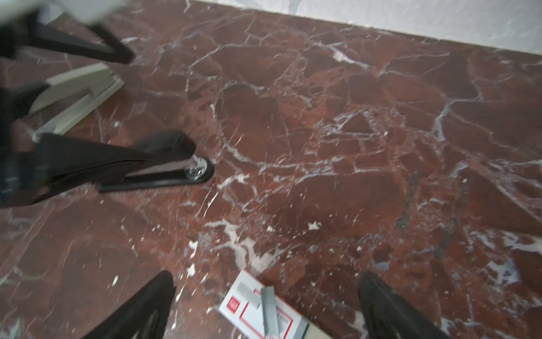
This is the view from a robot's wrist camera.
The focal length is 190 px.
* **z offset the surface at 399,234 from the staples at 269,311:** 35 millimetres.
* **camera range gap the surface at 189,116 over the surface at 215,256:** 92 millimetres.
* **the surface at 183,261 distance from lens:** 211 millimetres.
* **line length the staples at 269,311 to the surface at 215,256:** 76 millimetres.
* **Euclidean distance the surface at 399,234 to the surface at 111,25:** 668 millimetres.
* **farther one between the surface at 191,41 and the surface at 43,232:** The surface at 191,41.
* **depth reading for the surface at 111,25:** 439 millimetres.
